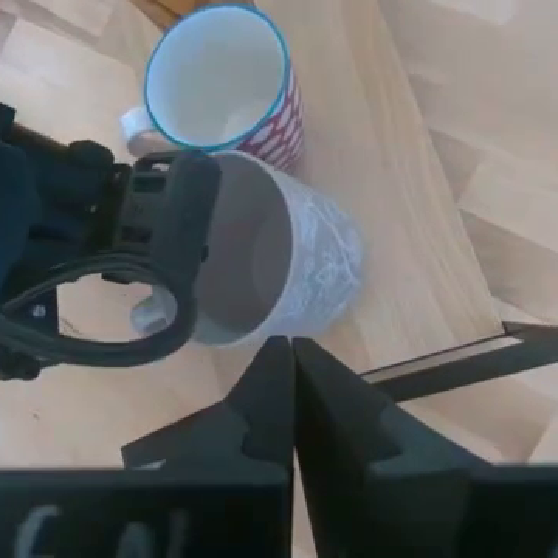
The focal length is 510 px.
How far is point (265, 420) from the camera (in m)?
0.07
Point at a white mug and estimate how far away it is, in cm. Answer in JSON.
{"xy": [223, 84], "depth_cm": 28.9}
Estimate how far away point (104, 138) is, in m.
0.47
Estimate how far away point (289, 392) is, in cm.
7.8
